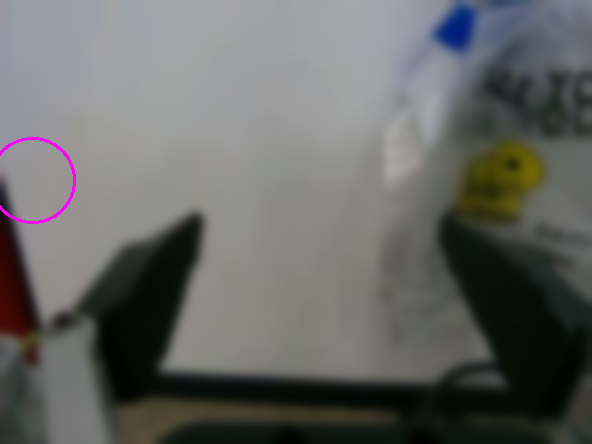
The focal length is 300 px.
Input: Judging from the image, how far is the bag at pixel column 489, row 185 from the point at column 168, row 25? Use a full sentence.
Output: The distance from the bag at pixel column 489, row 185 to the point at column 168, row 25 is 0.520 m.
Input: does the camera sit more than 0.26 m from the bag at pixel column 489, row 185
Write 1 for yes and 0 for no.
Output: 1
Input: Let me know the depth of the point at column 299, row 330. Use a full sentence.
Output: The scene depth at the point at column 299, row 330 is 0.581 m.
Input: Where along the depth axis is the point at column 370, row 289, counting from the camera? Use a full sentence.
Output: The z-distance from the camera to the point at column 370, row 289 is 0.551 m.
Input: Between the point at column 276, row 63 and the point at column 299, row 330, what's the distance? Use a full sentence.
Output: Taking depth into account, the point at column 276, row 63 and the point at column 299, row 330 are 0.361 m apart.
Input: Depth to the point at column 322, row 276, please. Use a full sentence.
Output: The camera's distance to the point at column 322, row 276 comes out to 0.548 m.
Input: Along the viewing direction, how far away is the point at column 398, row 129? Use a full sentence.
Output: In this image, the depth of the point at column 398, row 129 is roughly 0.399 m.
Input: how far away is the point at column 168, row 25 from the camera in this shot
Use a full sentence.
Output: The image puts the point at column 168, row 25 at a depth of 0.448 m.
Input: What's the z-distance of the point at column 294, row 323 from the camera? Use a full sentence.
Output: The depth of the point at column 294, row 323 is 0.577 m.
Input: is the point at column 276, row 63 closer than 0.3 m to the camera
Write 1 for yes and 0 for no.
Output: 0
